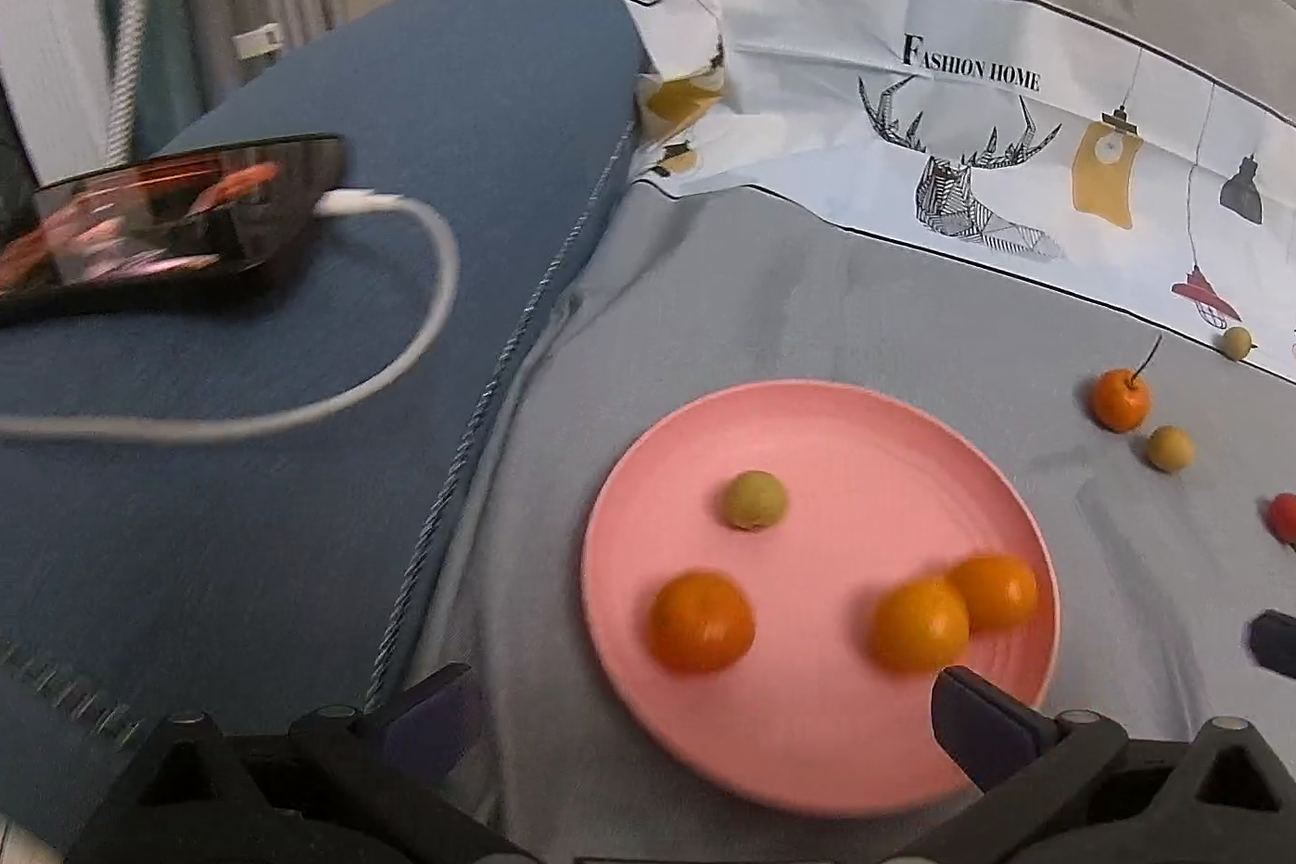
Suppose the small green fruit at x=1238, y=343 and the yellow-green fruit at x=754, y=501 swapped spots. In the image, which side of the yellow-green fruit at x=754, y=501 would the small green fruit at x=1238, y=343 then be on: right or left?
Left
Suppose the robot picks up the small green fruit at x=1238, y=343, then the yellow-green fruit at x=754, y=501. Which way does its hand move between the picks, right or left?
Left
